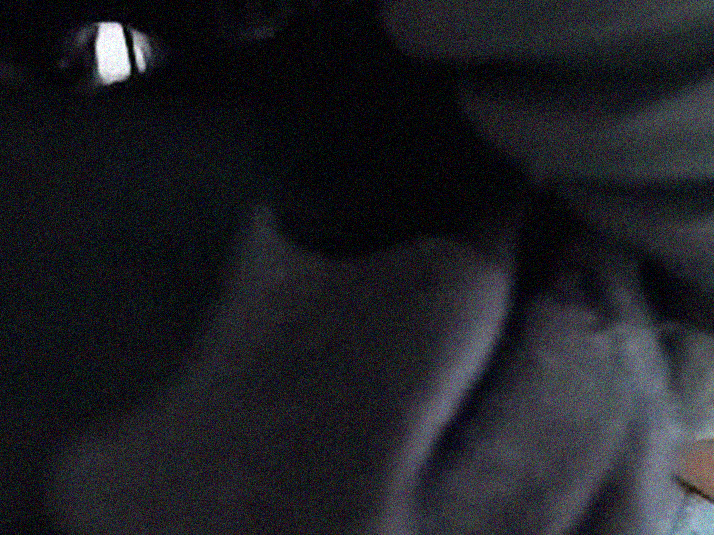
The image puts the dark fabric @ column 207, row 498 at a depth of 6.4 cm.
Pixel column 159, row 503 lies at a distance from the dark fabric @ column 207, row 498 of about 0.4 cm.
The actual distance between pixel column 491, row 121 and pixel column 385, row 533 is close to 3.6 cm.
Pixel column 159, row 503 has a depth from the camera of 6.4 cm.
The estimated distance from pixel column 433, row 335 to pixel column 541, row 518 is 1.9 cm.
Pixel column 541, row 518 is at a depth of 6.8 cm.
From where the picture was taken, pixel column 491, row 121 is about 6.9 cm away.
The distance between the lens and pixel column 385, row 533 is 6.2 cm.
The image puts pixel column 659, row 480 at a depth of 7.2 cm.
